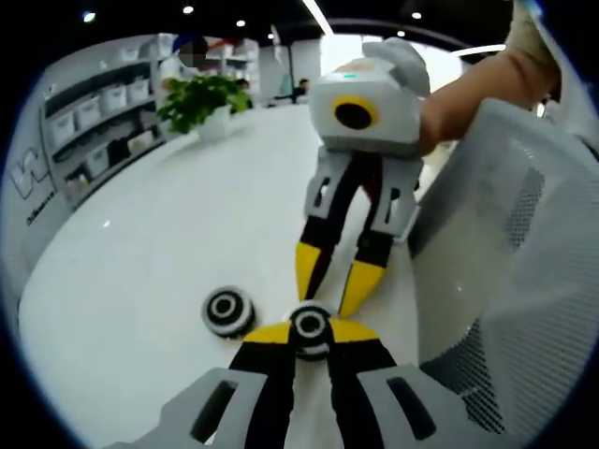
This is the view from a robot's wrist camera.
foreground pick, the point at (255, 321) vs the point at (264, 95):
the point at (255, 321)
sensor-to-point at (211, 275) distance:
181 millimeters
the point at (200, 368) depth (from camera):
110 millimeters
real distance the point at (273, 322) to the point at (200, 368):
73 millimeters
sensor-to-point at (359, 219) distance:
231 millimeters
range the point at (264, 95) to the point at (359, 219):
5065 millimeters
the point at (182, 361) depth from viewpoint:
112 millimeters
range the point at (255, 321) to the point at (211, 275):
71 millimeters
